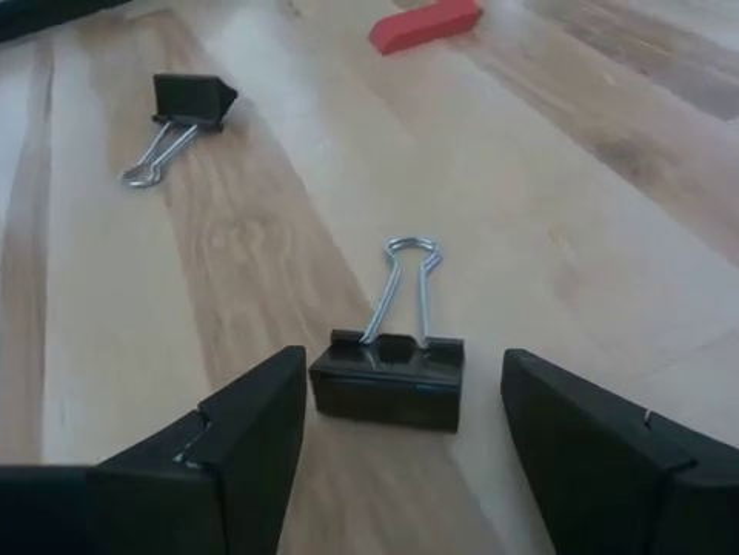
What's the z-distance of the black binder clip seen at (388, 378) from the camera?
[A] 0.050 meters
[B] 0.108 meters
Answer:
B
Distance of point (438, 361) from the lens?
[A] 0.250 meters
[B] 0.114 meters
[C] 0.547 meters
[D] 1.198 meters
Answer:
B
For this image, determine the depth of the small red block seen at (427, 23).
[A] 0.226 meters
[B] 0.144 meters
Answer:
A
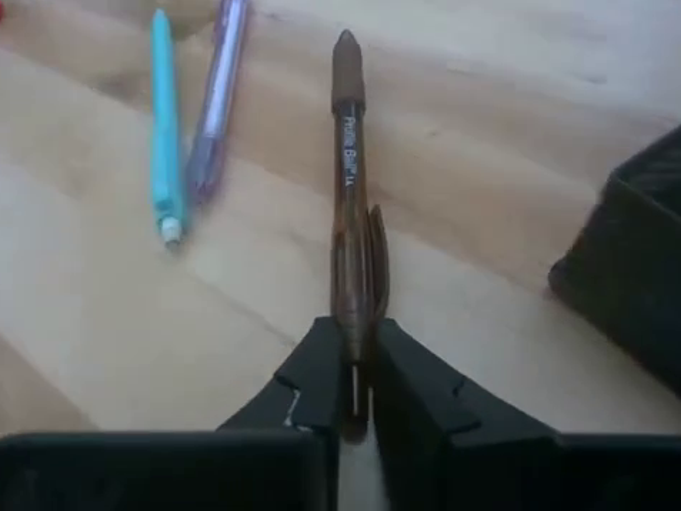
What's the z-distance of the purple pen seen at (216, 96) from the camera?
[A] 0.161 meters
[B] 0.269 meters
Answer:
A
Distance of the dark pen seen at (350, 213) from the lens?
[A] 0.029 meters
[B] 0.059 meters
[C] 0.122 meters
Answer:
C
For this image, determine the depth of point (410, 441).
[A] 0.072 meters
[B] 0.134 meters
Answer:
A
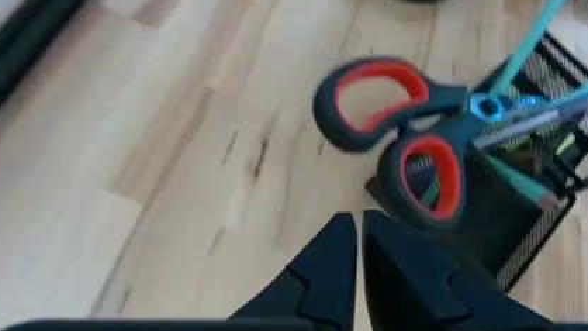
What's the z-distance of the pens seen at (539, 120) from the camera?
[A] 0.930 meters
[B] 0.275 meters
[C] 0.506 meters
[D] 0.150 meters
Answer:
B
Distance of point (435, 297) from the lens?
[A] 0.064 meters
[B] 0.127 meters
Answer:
A
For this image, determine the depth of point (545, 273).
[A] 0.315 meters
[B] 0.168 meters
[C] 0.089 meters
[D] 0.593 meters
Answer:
A
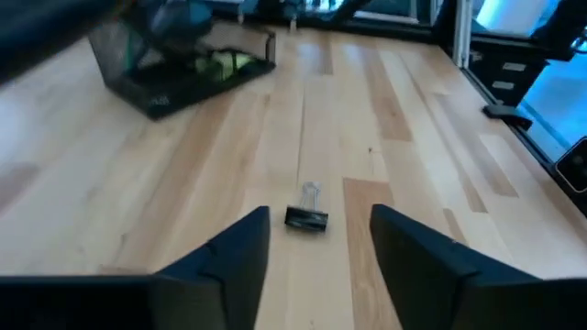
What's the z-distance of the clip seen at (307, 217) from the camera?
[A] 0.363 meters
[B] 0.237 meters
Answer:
B
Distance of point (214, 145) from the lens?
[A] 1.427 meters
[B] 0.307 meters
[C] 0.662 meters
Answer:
B
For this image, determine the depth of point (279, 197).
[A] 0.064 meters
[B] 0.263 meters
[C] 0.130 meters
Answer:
B
